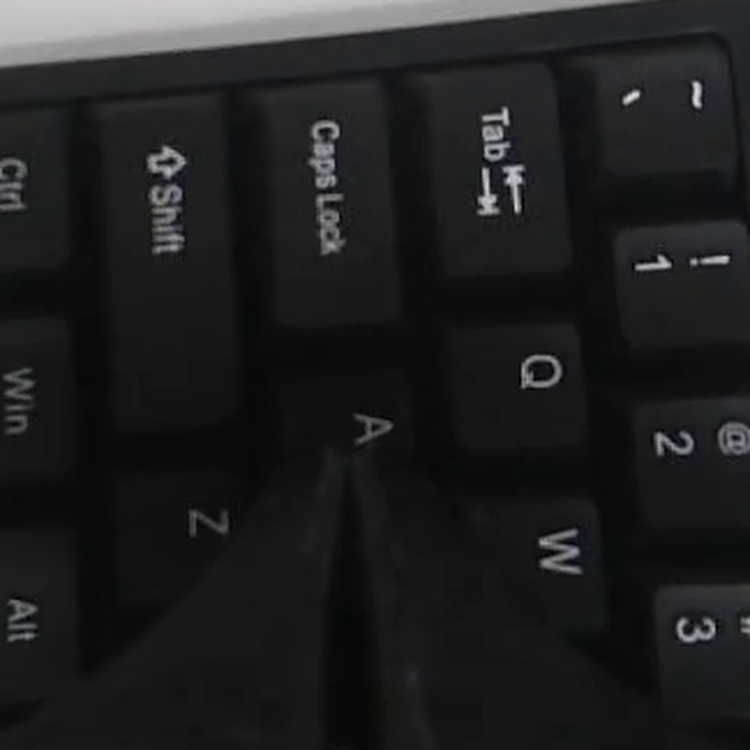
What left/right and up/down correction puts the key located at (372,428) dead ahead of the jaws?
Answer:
Right 0.1 in, then up 0.5 in
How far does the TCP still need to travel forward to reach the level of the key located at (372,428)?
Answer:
About 0.5 in
